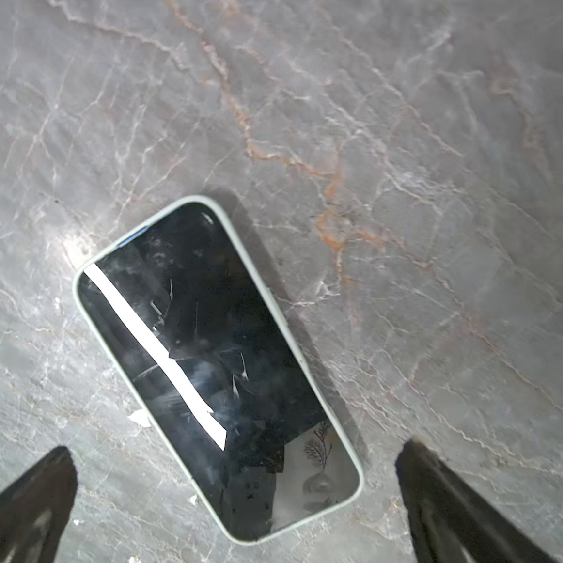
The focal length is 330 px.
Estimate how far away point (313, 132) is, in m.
0.136
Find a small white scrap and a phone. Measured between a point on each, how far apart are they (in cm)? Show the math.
Small white scrap: pixel (141, 416), depth ≈ 16.5 cm
Phone: pixel (179, 307), depth ≈ 15.0 cm
Gap across the image ≈ 5.7 cm
Depth gap = 16.5 − 15.0 = 1.5 cm
Straight-line distance = √(gap across the image² + depth gap²) = √(5.7² + 1.5²) = 5.9 cm
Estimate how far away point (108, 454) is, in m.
0.169
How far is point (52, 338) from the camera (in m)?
0.160
